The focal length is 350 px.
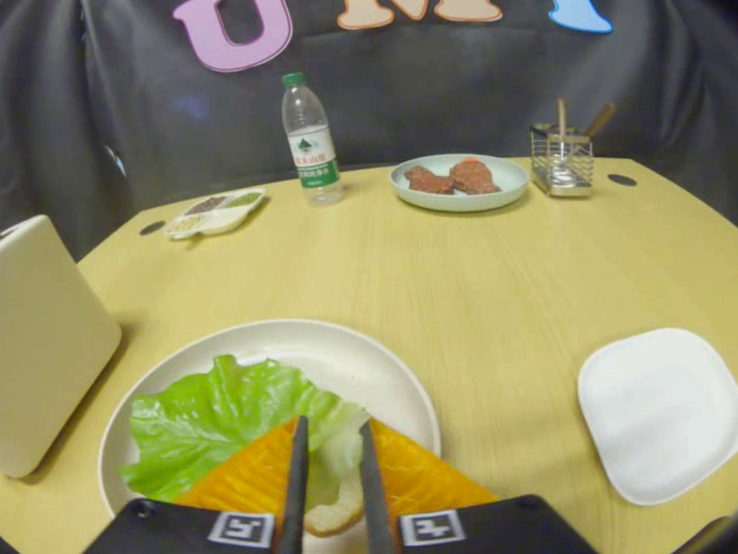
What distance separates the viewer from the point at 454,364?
0.815 feet

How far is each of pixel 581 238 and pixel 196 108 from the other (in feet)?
3.03

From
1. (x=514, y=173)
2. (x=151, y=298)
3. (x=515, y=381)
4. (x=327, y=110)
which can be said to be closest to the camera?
(x=515, y=381)

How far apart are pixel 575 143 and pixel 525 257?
0.26 m

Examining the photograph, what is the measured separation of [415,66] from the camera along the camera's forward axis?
0.67 metres

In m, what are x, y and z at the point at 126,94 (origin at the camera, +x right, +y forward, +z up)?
(-0.671, 0.681, 0.611)

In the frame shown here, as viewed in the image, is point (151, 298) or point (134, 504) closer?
point (134, 504)

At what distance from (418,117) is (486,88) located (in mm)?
193

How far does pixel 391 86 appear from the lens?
2.330 feet

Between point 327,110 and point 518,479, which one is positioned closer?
point 518,479

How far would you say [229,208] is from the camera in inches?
22.09

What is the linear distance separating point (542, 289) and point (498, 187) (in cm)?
24.9

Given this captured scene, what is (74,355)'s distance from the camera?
9.02 inches

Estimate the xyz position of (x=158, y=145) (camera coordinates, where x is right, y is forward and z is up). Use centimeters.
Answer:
(-58.5, 79.5, 43.5)

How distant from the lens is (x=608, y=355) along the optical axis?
0.21 meters

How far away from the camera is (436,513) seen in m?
0.07

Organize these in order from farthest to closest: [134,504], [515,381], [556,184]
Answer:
[556,184]
[515,381]
[134,504]

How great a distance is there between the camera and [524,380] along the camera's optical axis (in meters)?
0.22

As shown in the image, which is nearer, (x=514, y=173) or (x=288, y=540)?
(x=288, y=540)

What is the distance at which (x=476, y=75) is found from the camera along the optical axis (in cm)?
66.1

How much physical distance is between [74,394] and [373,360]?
0.28 metres

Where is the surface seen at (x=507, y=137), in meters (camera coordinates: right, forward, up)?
(0.343, 0.747, 0.391)

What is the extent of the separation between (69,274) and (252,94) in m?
0.72
